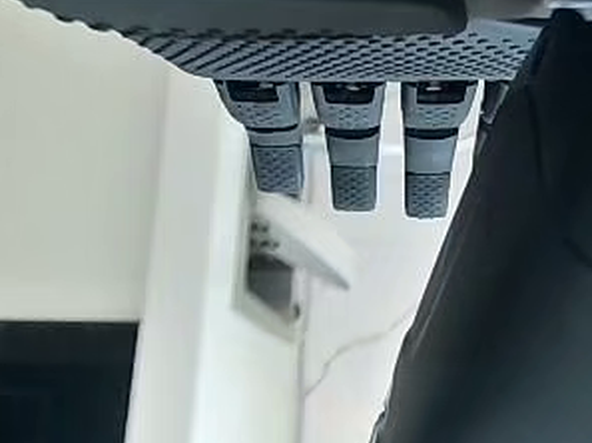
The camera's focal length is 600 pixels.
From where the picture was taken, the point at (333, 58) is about 101 mm away.
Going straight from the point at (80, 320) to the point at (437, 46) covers 398 mm.
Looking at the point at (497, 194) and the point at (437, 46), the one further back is the point at (437, 46).
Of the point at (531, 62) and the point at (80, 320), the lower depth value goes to the point at (531, 62).
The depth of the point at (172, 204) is 424 mm.
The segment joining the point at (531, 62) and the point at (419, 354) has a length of 39 mm.
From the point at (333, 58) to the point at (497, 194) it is 48 mm.
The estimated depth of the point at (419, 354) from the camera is 77 mm.
